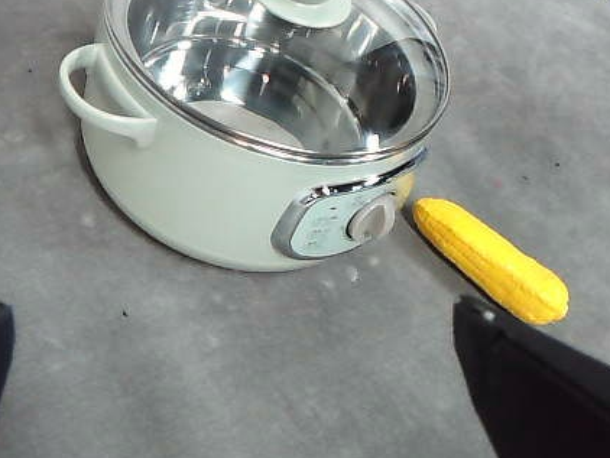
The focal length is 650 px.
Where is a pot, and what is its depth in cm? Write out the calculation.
Pixel: (197, 181)
Endpoints: (102, 16), (412, 181)
Span in the image = √((412 − 102)² + (181 − 16)²) = 351 px
Physical span ≈ 21.9 cm
Depth = focal length × physical span ÷ span in the image = 650 × 21.9 ÷ 351 = 40.6 cm
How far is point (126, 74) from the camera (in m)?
0.382
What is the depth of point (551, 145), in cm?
66.7
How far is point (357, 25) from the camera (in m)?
0.512
